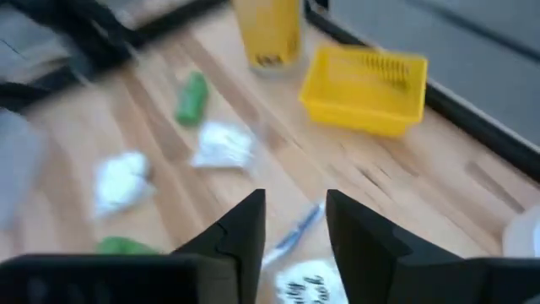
1. If you stretched a string from the surface at (317, 214) straight to the surface at (526, 20), how long would it be in metres?
2.008 m.
2. For this photo, is the surface at (317, 214) or the surface at (526, 20) closer to the camera?
The surface at (317, 214).
3. Estimate the camera's range to the surface at (147, 81). Use metres.
0.513 m.
